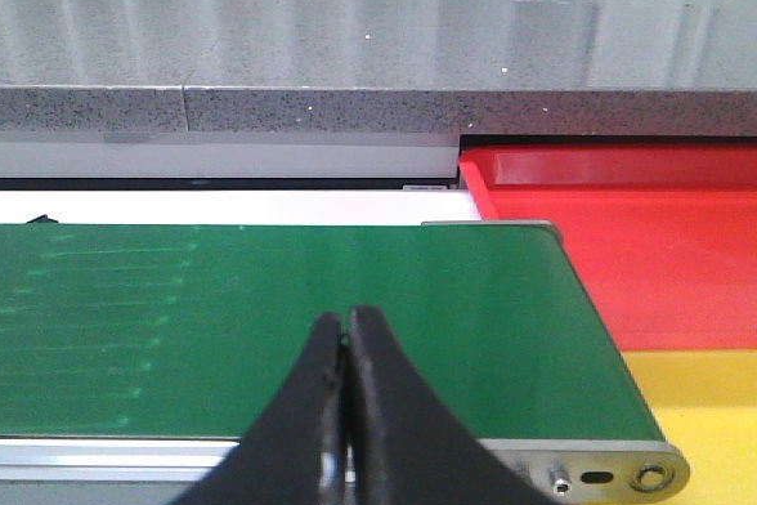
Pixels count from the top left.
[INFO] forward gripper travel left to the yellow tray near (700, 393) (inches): 6.9
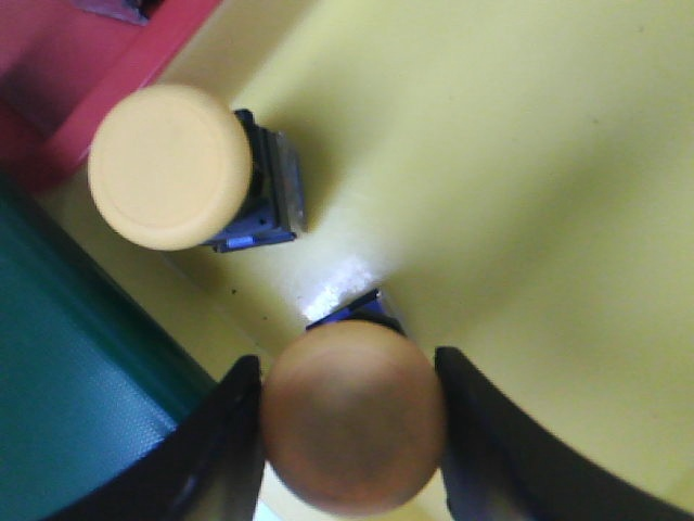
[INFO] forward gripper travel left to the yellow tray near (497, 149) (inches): 3.5
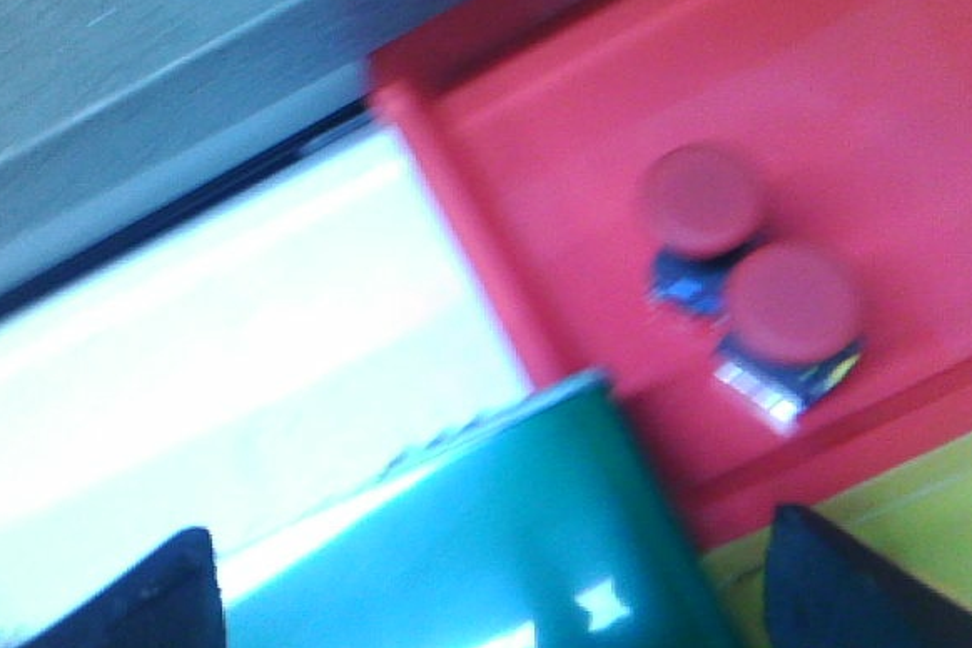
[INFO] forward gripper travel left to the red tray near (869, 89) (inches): 9.9
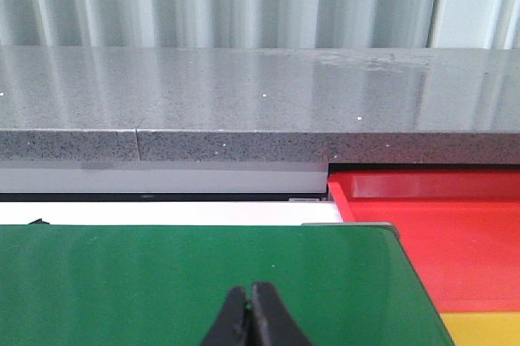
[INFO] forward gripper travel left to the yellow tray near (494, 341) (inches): 7.0
